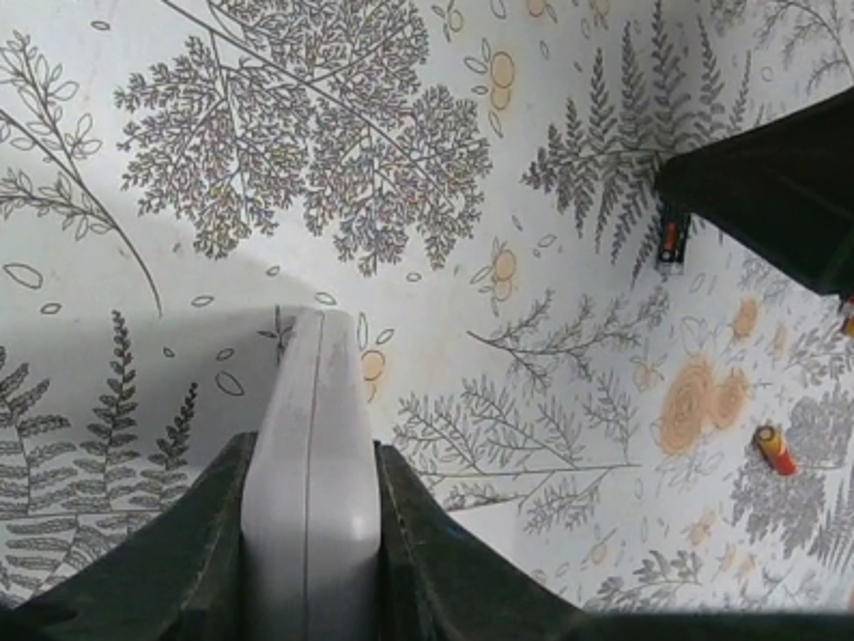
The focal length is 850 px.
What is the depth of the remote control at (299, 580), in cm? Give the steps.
True size ≈ 1.5 cm
Edges: (244, 580), (377, 580)
Apparent size = 377 − 244 = 133 px
Distance = focal length × true size / apparent size = 850 × 1.5 / 133 = 9.6 cm
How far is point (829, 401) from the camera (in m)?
0.484
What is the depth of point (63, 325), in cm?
18.2
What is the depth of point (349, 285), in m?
0.231
